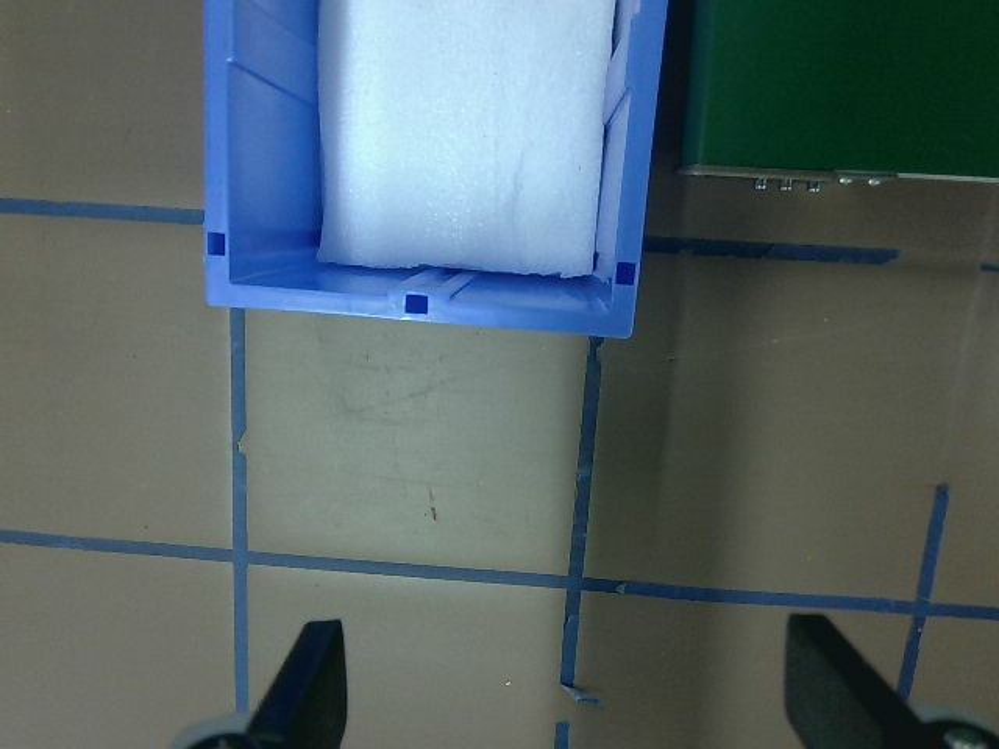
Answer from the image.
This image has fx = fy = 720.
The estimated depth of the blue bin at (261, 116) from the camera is 0.36 metres.
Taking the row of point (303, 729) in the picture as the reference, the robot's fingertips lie above it.
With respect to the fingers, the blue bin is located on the left.
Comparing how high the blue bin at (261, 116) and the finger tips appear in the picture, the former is higher.
